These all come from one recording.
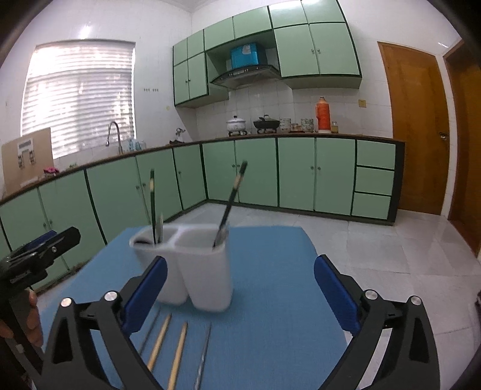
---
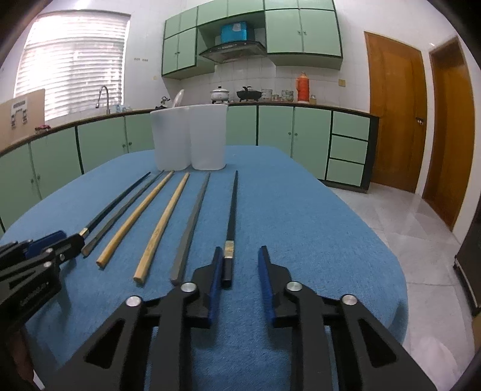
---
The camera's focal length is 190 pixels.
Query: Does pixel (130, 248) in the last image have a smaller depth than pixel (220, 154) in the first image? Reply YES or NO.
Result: YES
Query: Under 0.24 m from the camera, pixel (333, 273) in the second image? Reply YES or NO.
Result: YES
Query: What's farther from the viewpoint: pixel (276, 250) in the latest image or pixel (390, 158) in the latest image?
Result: pixel (390, 158) in the latest image
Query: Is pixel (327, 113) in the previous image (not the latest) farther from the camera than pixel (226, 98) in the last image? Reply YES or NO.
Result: NO
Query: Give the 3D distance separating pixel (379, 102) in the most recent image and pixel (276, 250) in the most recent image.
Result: 2.47 m
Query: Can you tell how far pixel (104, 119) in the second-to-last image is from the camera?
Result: 1.45 m
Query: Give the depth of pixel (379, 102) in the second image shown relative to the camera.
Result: 1.48 m
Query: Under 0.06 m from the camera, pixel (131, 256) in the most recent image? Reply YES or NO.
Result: NO
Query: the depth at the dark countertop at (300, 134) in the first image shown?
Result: 1.51 m
